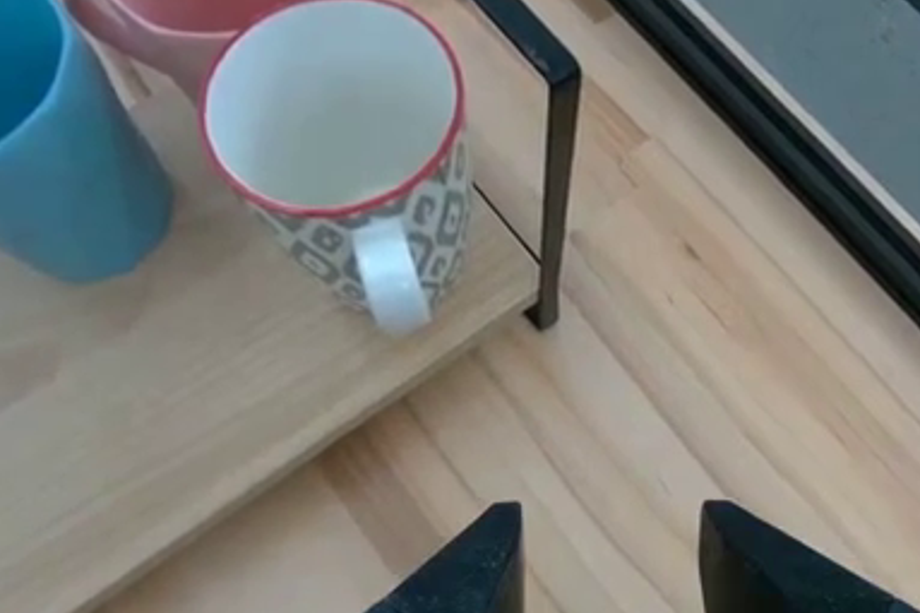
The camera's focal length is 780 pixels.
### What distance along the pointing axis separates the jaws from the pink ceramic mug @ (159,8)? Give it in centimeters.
approx. 23.5 centimeters

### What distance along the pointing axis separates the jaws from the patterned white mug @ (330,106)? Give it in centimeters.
approx. 20.0 centimeters

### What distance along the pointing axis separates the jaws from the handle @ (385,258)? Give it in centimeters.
approx. 14.5 centimeters

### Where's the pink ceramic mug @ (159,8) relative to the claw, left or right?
left

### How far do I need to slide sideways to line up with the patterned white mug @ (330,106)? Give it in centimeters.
left 8.9 centimeters

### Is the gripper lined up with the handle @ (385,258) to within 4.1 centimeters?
nope

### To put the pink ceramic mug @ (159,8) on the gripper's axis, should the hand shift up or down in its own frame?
up

